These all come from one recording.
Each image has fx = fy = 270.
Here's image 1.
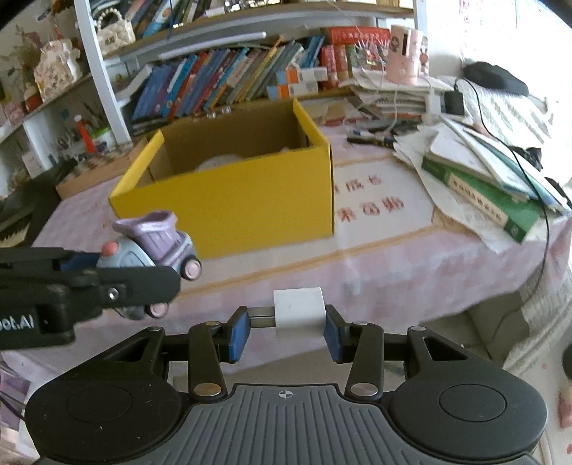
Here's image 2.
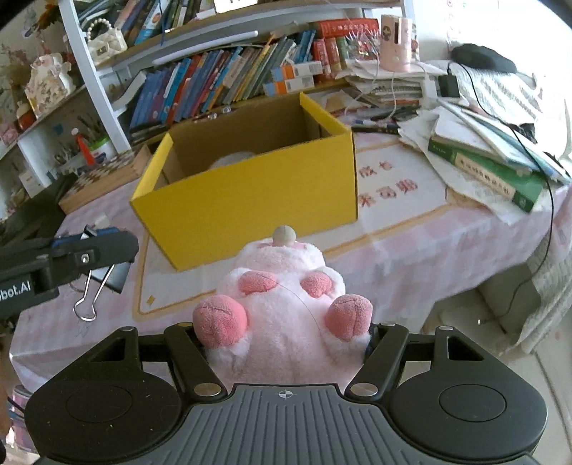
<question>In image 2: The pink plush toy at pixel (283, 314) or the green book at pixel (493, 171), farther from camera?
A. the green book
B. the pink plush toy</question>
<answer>A</answer>
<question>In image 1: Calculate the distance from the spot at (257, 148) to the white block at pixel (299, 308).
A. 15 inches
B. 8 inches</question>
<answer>A</answer>
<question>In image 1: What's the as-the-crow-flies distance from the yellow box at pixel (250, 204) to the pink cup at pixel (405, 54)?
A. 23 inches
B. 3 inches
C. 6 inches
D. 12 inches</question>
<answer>A</answer>
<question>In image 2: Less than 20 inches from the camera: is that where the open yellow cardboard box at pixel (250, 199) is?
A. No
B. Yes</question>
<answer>B</answer>
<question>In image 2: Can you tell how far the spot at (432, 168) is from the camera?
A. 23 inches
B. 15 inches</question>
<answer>B</answer>
